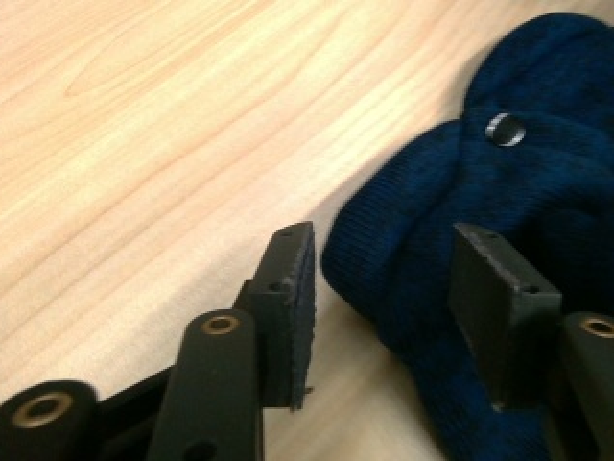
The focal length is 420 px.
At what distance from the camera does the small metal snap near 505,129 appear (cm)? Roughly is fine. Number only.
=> 14
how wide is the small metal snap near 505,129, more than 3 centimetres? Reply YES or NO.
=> NO
